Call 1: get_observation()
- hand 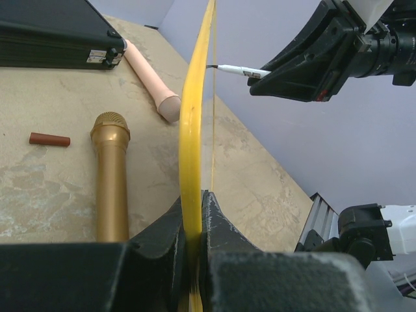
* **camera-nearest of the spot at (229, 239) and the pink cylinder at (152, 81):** the spot at (229, 239)
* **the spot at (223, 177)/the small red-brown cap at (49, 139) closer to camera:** the small red-brown cap at (49, 139)
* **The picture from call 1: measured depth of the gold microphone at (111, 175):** 28.4 centimeters
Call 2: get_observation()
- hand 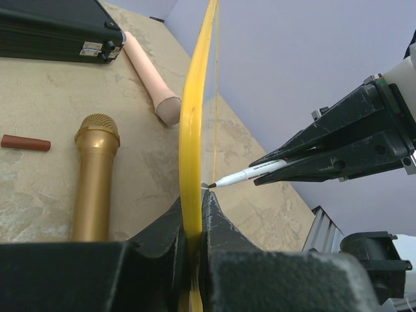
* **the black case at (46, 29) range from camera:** 31.6 centimeters
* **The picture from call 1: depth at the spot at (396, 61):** 29.8 centimeters
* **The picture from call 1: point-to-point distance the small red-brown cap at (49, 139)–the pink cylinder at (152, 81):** 25.2 centimeters
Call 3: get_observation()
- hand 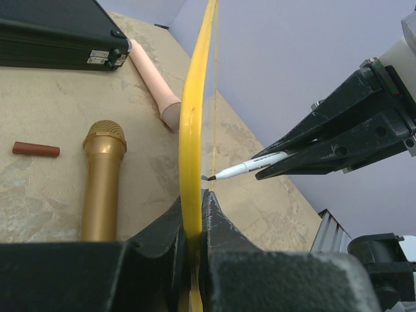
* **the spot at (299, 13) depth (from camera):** 61.1 centimeters
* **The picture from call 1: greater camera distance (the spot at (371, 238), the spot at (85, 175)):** the spot at (371, 238)
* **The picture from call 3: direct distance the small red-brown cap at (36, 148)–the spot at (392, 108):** 32.6 centimeters
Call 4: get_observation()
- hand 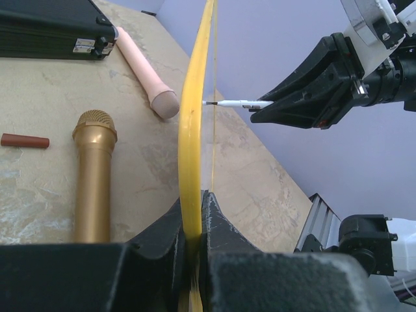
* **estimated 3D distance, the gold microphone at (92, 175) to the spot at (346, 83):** 27.6 centimeters
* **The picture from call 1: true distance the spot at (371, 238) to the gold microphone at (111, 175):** 37.8 centimeters
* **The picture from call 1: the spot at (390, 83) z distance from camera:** 58.3 centimeters
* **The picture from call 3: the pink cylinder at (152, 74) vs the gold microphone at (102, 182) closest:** the gold microphone
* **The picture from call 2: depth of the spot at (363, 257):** 35.6 centimeters
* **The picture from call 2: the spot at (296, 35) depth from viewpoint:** 61.6 centimeters
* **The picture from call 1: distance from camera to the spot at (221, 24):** 74.5 centimeters
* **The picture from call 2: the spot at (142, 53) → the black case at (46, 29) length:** 19.0 centimeters
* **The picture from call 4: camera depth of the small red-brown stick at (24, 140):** 26.3 centimeters
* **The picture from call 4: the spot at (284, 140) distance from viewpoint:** 69.9 centimeters
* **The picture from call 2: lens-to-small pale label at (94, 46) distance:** 38.5 centimeters
